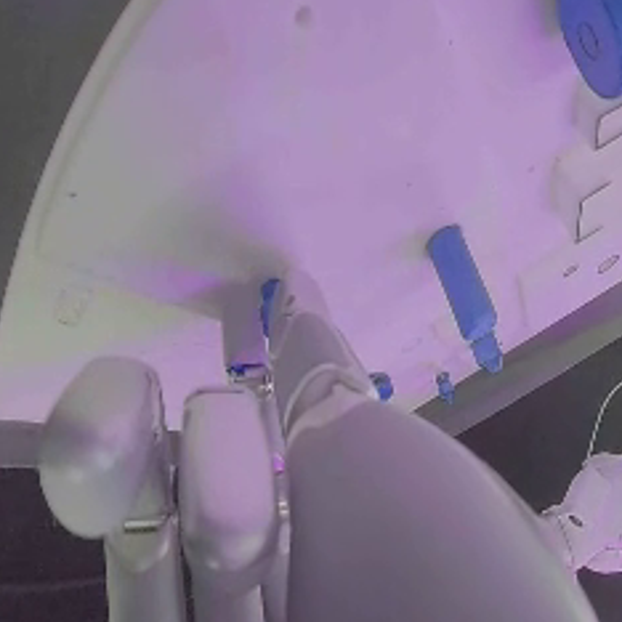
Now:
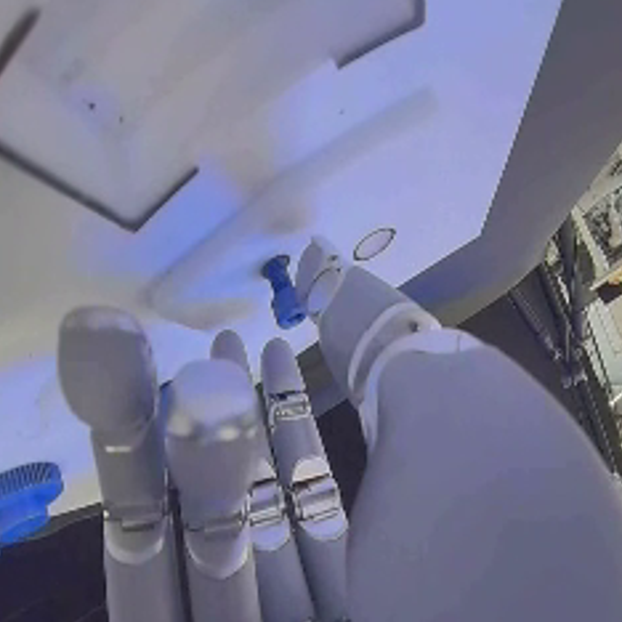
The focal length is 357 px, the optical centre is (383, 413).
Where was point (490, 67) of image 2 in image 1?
out of view
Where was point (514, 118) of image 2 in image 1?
out of view
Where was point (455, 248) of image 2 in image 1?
out of view
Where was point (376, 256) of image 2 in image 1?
[600, 274]
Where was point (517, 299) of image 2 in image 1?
out of view
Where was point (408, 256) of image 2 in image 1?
[610, 277]
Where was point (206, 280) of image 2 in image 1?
[543, 273]
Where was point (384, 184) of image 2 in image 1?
[619, 235]
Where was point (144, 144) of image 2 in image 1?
[596, 217]
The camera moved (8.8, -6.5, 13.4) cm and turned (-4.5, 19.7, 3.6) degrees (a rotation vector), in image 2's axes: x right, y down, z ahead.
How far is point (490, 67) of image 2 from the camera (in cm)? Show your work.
In image 1: out of view, so can't triangulate
Estimated depth: about 9.7 cm
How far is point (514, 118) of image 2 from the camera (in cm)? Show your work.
In image 1: out of view, so can't triangulate
Estimated depth: about 13.2 cm
